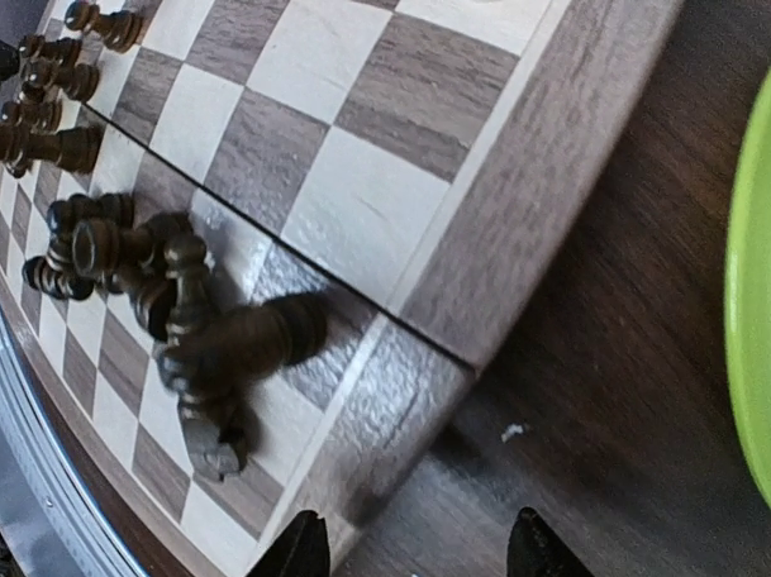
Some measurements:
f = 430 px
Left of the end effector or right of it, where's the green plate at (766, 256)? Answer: right
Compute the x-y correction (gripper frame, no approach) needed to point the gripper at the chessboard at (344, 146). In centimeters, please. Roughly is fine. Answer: left 2 cm and up 8 cm
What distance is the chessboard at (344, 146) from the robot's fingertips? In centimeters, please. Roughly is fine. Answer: 9 cm
